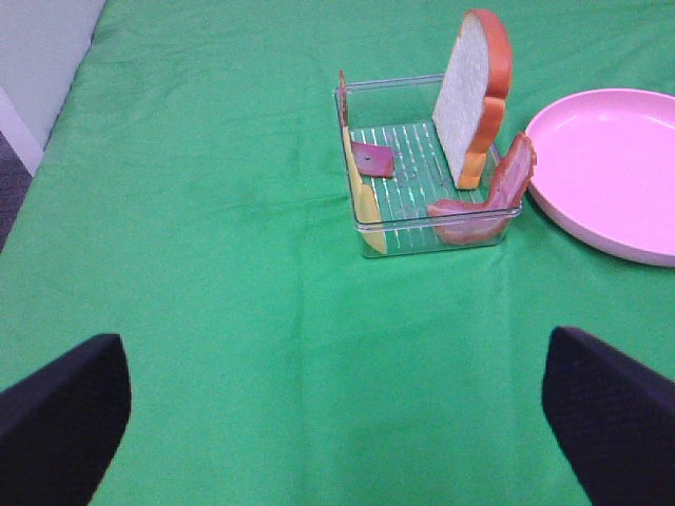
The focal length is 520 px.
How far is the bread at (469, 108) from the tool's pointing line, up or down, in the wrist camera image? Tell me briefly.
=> Nudge it 11 millimeters up.
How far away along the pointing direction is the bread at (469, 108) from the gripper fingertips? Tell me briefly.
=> 351 millimeters from the fingertips.
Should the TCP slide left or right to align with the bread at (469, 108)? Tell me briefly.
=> right
